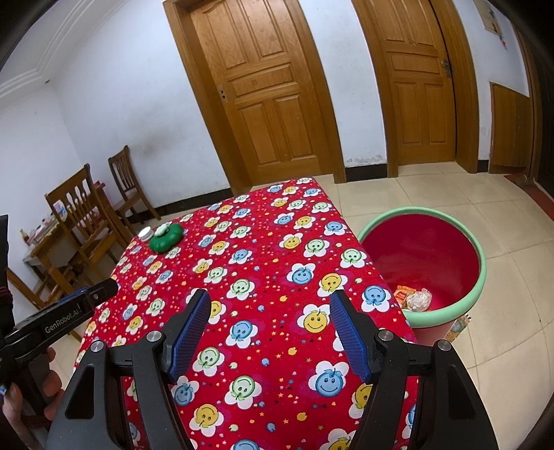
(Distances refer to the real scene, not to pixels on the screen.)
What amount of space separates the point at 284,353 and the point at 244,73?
6.077 ft

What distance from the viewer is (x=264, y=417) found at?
0.476 ft

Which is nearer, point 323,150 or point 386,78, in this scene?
point 386,78

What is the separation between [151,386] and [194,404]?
185 mm

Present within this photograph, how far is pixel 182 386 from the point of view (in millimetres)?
185

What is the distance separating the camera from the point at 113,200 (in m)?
2.14

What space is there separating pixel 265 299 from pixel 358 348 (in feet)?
0.65

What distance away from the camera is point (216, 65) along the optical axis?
131.1 cm

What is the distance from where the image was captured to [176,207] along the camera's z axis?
2.09 meters

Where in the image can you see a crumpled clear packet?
(418, 299)

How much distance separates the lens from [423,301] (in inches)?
15.00

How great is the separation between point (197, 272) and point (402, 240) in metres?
0.40

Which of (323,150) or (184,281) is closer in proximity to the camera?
(184,281)

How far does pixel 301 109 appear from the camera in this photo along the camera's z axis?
1.48 m

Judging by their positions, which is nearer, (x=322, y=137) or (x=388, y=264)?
(x=388, y=264)

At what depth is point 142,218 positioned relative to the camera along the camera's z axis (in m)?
2.22

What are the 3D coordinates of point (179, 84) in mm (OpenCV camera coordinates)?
(-746, -1214, 1274)

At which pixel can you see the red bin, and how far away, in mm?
(429, 256), 368 mm

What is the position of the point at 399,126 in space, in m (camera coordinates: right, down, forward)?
(1.063, -0.925, 1.392)
